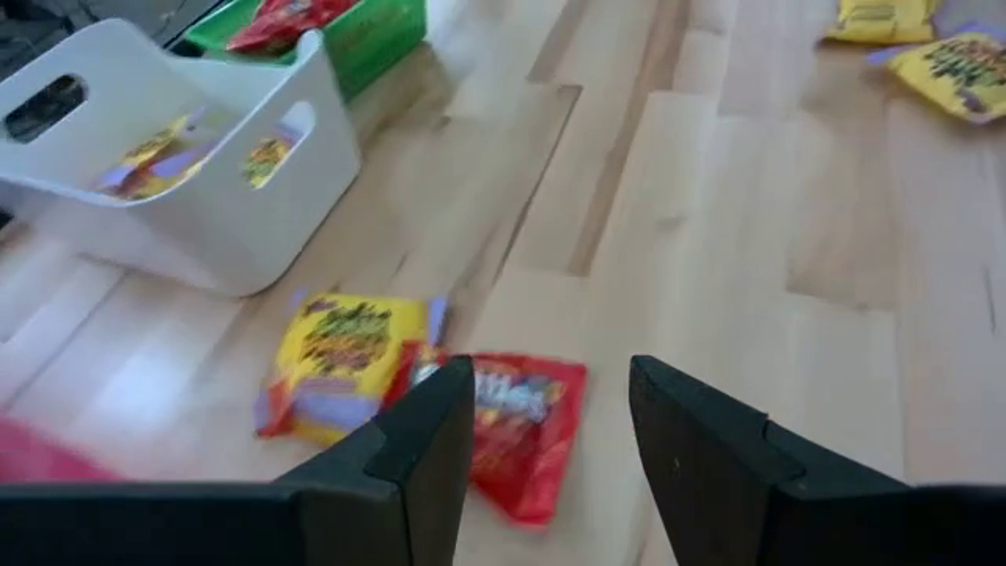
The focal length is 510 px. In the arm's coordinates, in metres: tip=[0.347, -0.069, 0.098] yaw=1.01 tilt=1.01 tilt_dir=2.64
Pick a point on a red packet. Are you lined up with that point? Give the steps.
Red packet: pixel (528, 385)
Where the gripper would land if it went straight down: (565, 507)
Gap right in the picture ≈ -0.012 m
Gap up in the picture ≈ 0.047 m
Picture right, in the arm's axes = (cos(yaw), sin(yaw)) = (cos(1.01), sin(1.01)) = (0.532, 0.847)
Picture up, in the arm's axes = (-sin(yaw), cos(yaw)) = (-0.847, 0.532)
Move = gap right * picture right + gap up * picture up = -0.012 * (0.532, 0.847) + 0.047 * (-0.847, 0.532) = (-0.046, 0.015) m
New position = tip + move = (0.347, -0.069) + (-0.046, 0.015) = (0.301, -0.054) m
Distance to move = sqrt((-0.046)^2 + 0.015^2) = 0.048 m
Lined up (within 0.02 m)? 0.048 >= 0.02, so no
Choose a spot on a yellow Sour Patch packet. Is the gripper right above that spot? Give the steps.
Yellow Sour Patch packet: pixel (892, 25)
Where the gripper would land if it went straight down: (565, 507)
Gap right in the picture ≈ 0.217 m
Gap up in the picture ≈ 0.260 m
Picture right, in the arm's axes = (cos(yaw), sin(yaw)) = (cos(1.01), sin(1.01)) = (0.532, 0.847)
Picture up, in the arm's axes = (-sin(yaw), cos(yaw)) = (-0.847, 0.532)
Move = gap right * picture right + gap up * picture up = 0.217 * (0.532, 0.847) + 0.260 * (-0.847, 0.532) = (-0.105, 0.322) m
New position = tip + move = (0.347, -0.069) + (-0.105, 0.322) = (0.242, 0.253) m
Distance to move = sqrt((-0.105)^2 + 0.322^2) = 0.339 m
Lined up (within 0.02 m)? 0.339 >= 0.02, so no
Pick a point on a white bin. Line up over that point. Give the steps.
White bin: pixel (217, 235)
Where the gripper would land if it went straight down: (565, 507)
Gap right in the picture ≈ -0.153 m
Gap up in the picture ≈ 0.114 m
Picture right, in the arm's axes = (cos(yaw), sin(yaw)) = (cos(1.01), sin(1.01)) = (0.532, 0.847)
Picture up, in the arm's axes = (-sin(yaw), cos(yaw)) = (-0.847, 0.532)
Move = gap right * picture right + gap up * picture up = -0.153 * (0.532, 0.847) + 0.114 * (-0.847, 0.532) = (-0.178, -0.069) m
New position = tip + move = (0.347, -0.069) + (-0.178, -0.069) = (0.169, -0.138) m
Distance to move = sqrt((-0.178)^2 + (-0.069)^2) = 0.191 m
Lined up before moving (within 0.02 m)? 0.191 >= 0.02, so no
